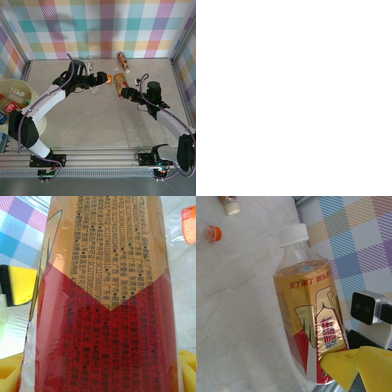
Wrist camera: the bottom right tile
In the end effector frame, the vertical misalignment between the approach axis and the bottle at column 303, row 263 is 3.0 cm up.
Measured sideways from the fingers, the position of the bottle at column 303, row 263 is 2.9 cm to the right.
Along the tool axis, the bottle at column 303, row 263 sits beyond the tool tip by 9.0 cm.
